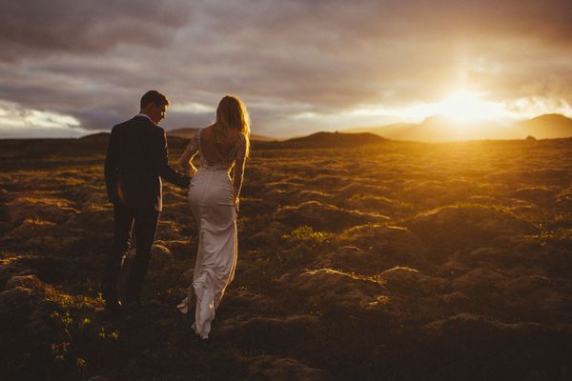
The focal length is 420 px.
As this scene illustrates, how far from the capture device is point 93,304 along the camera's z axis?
390 inches

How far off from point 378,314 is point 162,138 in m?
5.98

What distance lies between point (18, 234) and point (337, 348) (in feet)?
43.6

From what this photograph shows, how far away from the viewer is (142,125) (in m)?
8.66

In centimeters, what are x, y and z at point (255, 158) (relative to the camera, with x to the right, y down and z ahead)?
(-397, -423, 5606)

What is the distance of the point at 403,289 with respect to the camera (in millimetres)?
10812

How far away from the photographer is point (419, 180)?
29812 mm

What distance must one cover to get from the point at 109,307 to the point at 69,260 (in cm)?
510

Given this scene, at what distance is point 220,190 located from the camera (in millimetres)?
9070

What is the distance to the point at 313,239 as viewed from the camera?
1533 cm

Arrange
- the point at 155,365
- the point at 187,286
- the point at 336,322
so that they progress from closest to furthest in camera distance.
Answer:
the point at 155,365 < the point at 336,322 < the point at 187,286

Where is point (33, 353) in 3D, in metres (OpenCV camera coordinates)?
(-4.57, 2.96, 7.67)

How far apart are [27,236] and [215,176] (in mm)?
10435

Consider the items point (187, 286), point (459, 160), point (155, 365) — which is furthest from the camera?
point (459, 160)

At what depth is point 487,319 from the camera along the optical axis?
8.89 m

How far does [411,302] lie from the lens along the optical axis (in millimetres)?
9938

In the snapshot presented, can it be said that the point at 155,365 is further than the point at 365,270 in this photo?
No

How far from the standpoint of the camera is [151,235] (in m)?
9.20

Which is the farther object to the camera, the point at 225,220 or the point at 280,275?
the point at 280,275

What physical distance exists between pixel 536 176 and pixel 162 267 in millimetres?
27823

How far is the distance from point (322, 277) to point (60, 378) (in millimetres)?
6216

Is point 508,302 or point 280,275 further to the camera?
point 280,275

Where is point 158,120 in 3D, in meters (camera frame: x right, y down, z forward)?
(-2.70, -1.49, 9.00)
